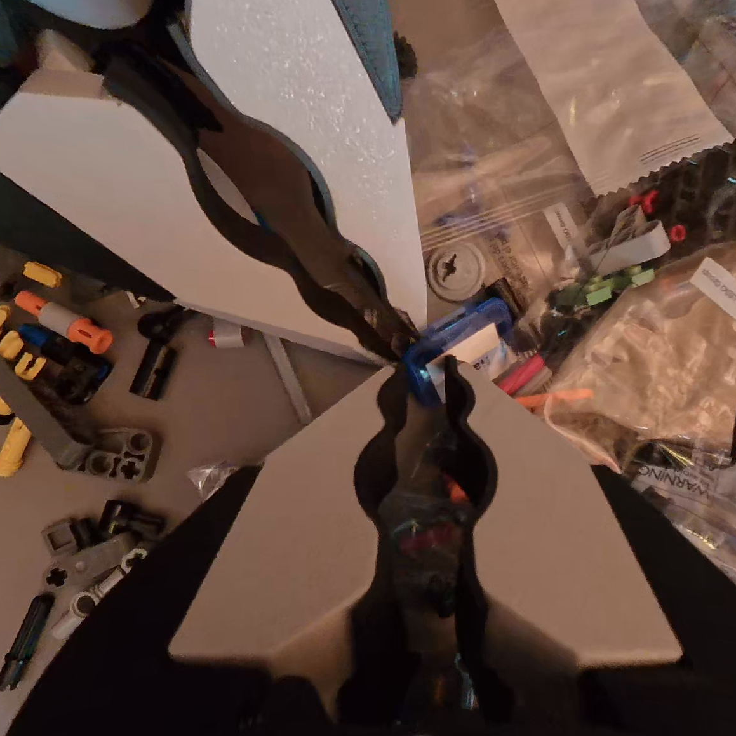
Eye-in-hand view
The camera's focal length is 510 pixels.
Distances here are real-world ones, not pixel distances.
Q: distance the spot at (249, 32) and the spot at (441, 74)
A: 10.1 centimetres
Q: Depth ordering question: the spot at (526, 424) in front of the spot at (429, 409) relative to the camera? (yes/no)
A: yes
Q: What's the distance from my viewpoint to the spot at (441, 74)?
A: 17.8 centimetres
